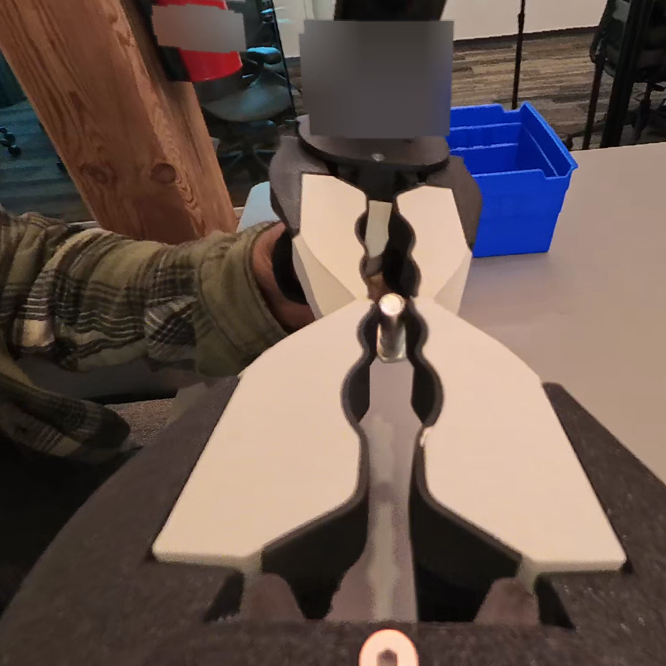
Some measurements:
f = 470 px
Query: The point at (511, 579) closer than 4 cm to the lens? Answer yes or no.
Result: No
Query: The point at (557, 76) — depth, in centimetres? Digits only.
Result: 345.3
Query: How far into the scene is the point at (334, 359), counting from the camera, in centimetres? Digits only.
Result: 10.1
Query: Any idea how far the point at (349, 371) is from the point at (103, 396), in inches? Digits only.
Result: 18.9
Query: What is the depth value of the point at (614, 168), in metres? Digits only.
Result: 0.625
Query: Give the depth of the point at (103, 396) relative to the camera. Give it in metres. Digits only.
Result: 0.515
